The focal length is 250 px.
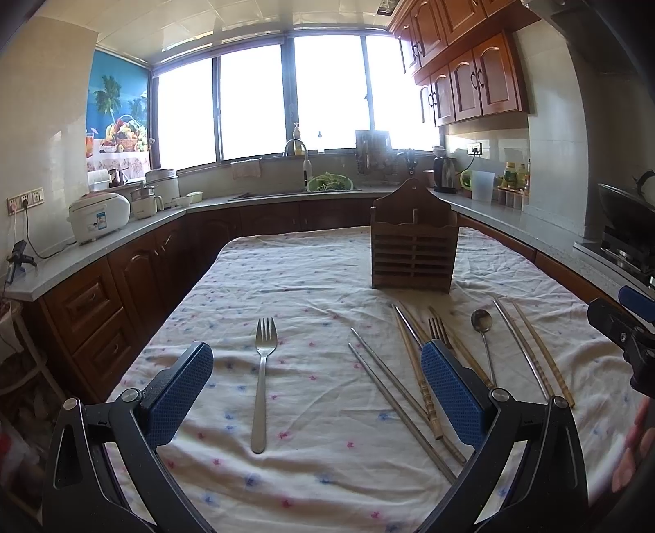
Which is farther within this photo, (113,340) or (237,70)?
(237,70)

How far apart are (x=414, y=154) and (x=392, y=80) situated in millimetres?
823

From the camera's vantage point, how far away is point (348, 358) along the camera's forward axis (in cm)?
27.9

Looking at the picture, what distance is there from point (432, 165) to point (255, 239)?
164.8cm

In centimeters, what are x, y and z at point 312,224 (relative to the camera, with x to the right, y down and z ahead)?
(-1.7, -25.4, 143.4)

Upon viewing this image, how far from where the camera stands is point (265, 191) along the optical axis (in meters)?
1.871

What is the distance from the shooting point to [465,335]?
0.949ft

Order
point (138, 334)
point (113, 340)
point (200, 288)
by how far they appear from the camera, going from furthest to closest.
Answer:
point (138, 334) → point (113, 340) → point (200, 288)

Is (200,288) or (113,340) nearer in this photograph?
(200,288)

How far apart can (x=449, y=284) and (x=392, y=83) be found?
2.146m

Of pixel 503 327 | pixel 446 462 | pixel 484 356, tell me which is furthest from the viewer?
pixel 503 327

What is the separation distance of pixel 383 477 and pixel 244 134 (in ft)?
7.572

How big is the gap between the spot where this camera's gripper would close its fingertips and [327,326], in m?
0.215

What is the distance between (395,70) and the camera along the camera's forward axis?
163.3 centimetres

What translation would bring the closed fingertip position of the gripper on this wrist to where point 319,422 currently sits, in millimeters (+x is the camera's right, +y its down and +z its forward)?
(5, 104, 69)

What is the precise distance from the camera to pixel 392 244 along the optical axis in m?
0.396

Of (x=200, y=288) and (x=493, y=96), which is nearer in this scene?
(x=200, y=288)

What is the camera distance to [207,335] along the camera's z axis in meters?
0.326

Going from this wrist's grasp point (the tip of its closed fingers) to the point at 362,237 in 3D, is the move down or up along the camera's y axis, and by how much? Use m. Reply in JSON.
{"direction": "up", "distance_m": 0.122}

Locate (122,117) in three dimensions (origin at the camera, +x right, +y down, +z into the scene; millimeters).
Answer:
(-1576, -1237, 1324)

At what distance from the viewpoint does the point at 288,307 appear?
1.281 feet

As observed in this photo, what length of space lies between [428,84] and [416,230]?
1.786m

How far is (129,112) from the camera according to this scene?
4.567 feet

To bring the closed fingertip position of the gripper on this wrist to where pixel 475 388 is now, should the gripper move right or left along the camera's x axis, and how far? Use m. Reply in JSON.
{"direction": "right", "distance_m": 0.054}

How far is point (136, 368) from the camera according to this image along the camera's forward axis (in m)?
0.253

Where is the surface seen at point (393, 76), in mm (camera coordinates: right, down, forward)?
(690, -1691, 1665)

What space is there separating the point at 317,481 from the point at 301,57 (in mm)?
2497
